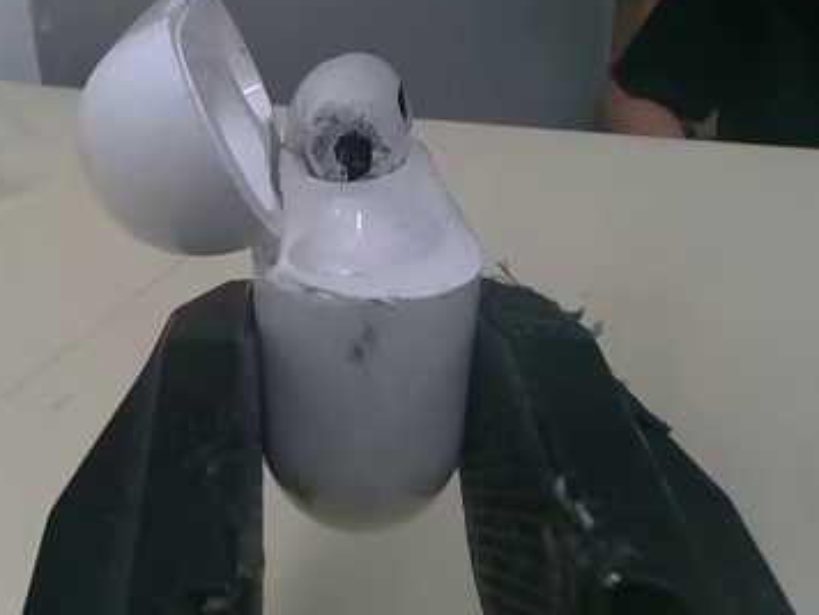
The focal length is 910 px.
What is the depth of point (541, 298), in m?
0.083
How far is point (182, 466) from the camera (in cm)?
6.5
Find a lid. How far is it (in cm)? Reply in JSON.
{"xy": [175, 102], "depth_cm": 7.6}
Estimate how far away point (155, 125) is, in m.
0.076
